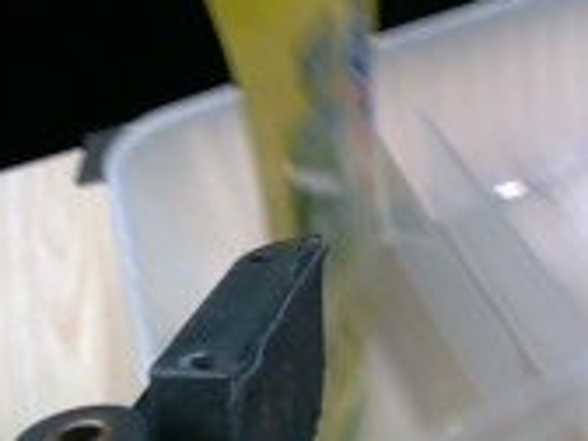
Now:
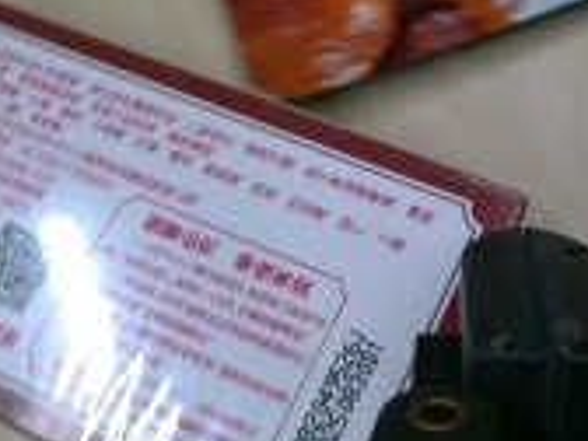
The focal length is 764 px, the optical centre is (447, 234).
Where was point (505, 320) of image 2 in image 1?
on the gripper
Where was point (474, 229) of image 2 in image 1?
out of view
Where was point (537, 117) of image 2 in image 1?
out of view
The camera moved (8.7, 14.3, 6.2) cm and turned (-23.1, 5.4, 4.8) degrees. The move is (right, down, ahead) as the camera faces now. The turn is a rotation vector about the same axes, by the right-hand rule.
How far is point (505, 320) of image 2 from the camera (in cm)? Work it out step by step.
Match in image 1: it moves with the camera, so can't triangulate
Estimated depth ≈ 7.9 cm
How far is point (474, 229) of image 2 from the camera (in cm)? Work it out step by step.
Match in image 1: out of view, so can't triangulate
Estimated depth ≈ 12.6 cm
